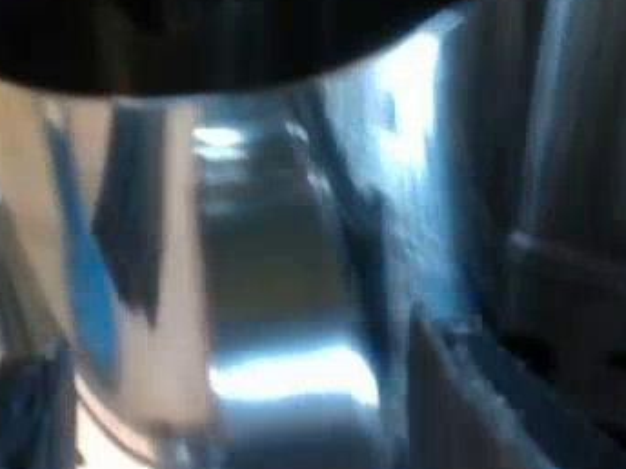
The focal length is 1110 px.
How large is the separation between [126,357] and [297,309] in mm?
37

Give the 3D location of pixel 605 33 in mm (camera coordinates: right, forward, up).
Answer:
(48, 187, 33)

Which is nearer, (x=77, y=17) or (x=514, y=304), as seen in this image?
(x=77, y=17)

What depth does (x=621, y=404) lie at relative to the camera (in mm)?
195

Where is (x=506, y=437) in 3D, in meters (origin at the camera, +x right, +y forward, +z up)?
(0.017, 0.098, -0.017)

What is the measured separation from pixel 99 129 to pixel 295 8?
8.5 cm

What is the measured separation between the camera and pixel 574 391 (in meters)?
0.197

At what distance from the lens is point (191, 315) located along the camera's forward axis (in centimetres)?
13.3

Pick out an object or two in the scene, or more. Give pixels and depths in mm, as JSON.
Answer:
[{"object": "mug", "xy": [170, 195], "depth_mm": 120}]

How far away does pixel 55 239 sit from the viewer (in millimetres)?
132

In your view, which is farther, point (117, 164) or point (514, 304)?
point (514, 304)

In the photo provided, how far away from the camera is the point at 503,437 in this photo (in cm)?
9.9

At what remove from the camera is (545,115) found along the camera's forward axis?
0.202 m

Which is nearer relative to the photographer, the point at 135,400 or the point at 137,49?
the point at 135,400

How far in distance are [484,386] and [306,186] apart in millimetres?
28

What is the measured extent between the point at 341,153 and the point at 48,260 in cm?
4.1

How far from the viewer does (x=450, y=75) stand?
0.421ft

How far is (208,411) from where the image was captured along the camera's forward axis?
145mm
